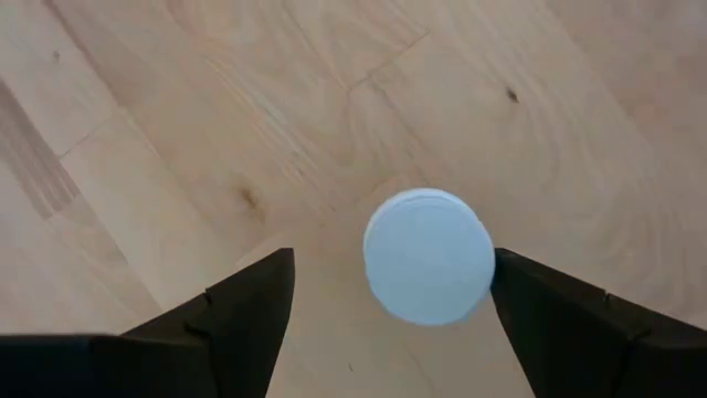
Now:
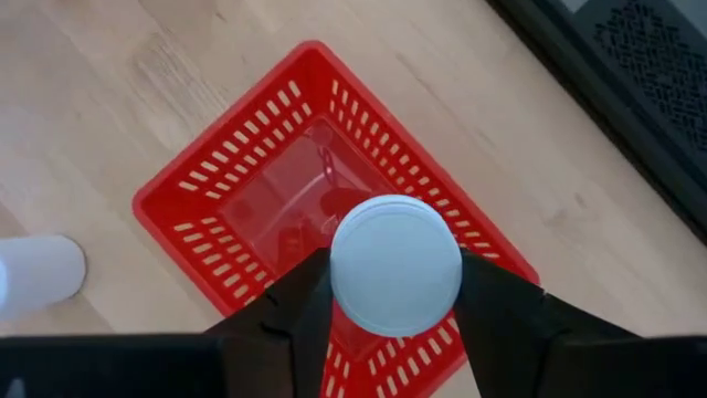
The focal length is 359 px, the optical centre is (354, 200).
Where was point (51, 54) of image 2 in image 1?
out of view
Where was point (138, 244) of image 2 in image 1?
out of view
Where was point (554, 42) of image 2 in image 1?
out of view
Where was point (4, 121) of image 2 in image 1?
out of view
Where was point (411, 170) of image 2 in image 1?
out of view
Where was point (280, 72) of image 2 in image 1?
out of view
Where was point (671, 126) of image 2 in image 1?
out of view
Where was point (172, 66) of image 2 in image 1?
out of view
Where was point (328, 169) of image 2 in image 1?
out of view
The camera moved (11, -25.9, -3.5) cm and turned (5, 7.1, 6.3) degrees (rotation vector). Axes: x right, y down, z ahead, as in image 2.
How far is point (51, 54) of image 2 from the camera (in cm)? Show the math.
In image 1: out of view, so can't triangulate
Estimated depth ≈ 21.3 cm
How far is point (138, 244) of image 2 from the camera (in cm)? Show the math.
In image 1: out of view, so can't triangulate
Estimated depth ≈ 21.2 cm
